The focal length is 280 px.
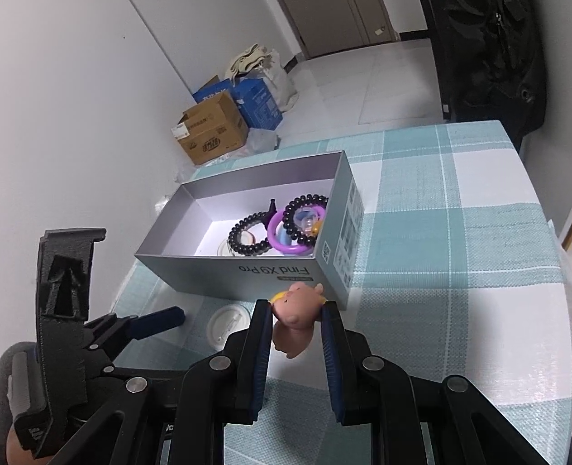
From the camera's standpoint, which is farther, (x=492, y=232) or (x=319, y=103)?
(x=319, y=103)

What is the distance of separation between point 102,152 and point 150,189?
274 millimetres

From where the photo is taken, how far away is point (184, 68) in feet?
3.91

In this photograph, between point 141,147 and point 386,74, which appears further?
point 386,74

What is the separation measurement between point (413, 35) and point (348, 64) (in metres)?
0.71

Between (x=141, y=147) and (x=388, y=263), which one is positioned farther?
(x=141, y=147)

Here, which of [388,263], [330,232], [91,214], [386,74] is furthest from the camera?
[386,74]

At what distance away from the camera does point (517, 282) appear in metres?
0.13

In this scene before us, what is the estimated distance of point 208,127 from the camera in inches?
42.24

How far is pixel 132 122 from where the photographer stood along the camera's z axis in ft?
3.21

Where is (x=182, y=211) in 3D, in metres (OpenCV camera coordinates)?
(-0.111, -0.022, 0.285)

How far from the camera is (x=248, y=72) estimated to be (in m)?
1.29

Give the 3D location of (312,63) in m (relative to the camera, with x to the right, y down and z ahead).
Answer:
(0.212, -1.470, 2.102)

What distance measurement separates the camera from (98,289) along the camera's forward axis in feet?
2.88

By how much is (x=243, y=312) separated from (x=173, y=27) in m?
1.52

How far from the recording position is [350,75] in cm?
157.7

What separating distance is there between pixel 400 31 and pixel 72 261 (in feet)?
8.38

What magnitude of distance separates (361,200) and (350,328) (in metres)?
0.11

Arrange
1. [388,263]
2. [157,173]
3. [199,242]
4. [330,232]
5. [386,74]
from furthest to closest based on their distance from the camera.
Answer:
1. [386,74]
2. [157,173]
3. [199,242]
4. [388,263]
5. [330,232]

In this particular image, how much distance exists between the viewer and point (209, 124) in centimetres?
106.7

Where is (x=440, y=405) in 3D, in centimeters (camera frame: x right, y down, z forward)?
(4.2, 4.8, 5.7)

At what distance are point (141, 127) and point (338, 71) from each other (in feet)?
4.55

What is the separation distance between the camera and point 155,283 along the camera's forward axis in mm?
294
